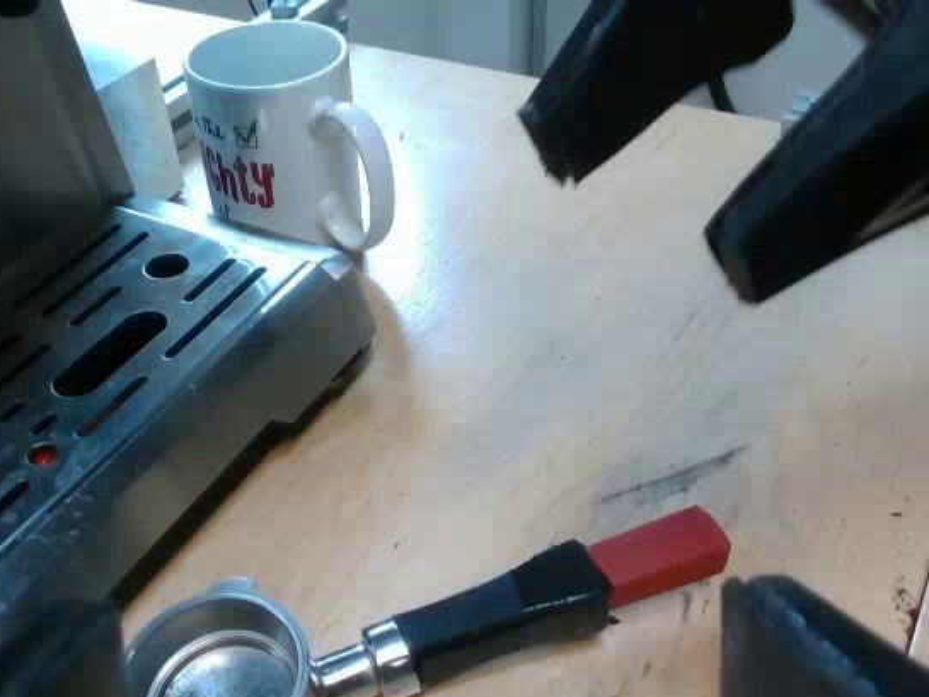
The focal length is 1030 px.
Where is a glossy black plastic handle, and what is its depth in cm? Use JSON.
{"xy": [556, 597], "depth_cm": 34.0}
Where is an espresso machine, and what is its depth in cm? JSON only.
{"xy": [70, 350], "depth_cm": 40.2}
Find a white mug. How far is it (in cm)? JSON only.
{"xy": [283, 135], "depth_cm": 49.4}
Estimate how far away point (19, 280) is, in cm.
43.7
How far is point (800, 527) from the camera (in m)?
0.392
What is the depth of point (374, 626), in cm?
34.1
